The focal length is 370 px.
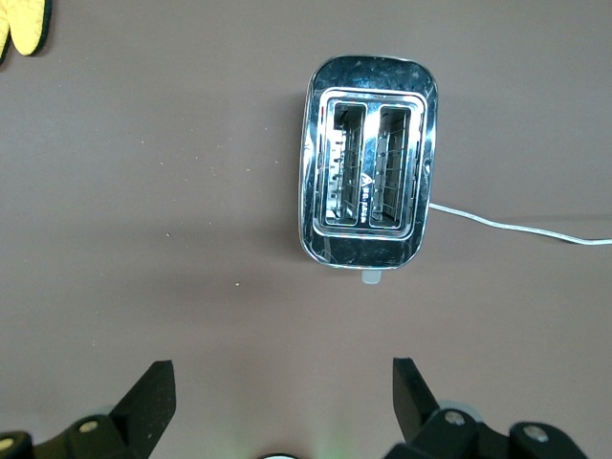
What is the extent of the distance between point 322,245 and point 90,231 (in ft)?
1.392

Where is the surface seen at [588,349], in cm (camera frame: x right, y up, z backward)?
(50.1, -21.2, -65.5)

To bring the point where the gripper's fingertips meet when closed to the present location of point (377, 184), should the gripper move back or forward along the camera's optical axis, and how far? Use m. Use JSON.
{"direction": "forward", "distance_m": 0.366}

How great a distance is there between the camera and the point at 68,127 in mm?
594

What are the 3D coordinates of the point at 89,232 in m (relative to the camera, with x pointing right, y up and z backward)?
(-0.370, -0.003, -0.620)

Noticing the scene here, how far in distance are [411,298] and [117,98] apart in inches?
23.19

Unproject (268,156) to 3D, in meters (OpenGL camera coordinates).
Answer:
(-0.065, 0.121, -0.600)

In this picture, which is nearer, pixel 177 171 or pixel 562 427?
pixel 177 171

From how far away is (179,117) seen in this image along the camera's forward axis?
1.939 ft

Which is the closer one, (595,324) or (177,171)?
(177,171)

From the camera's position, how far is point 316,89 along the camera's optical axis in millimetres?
416

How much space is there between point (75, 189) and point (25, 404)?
16.22 inches

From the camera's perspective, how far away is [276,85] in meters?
0.583

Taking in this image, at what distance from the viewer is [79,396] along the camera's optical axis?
26.29 inches

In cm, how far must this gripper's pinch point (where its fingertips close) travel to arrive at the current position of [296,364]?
52.6

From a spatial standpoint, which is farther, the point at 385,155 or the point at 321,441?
the point at 321,441

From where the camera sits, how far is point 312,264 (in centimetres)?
62.9

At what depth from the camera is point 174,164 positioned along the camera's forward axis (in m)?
0.602

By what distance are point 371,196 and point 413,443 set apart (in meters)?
0.358

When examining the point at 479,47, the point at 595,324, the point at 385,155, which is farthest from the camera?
the point at 595,324

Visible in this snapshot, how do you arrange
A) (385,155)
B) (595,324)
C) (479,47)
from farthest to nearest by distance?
(595,324) → (479,47) → (385,155)

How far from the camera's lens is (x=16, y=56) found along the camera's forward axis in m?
0.580

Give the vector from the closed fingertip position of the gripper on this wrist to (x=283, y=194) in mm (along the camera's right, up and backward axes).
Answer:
(-30, 120, -446)

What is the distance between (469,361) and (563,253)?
247mm

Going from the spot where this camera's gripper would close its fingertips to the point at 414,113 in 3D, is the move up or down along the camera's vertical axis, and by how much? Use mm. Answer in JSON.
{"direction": "up", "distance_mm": 194}

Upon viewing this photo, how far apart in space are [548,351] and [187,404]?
25.89 inches

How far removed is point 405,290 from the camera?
2.092ft
